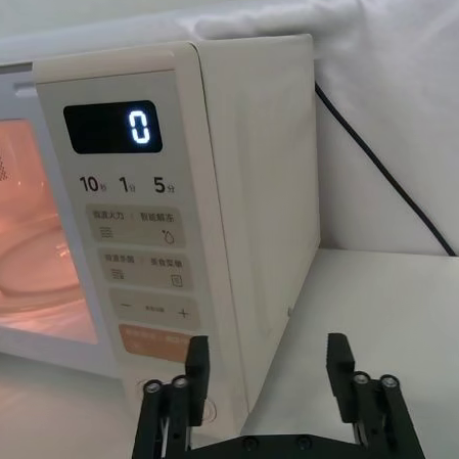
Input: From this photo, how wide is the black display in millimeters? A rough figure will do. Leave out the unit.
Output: 24
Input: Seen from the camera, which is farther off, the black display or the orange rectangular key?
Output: orange rectangular key
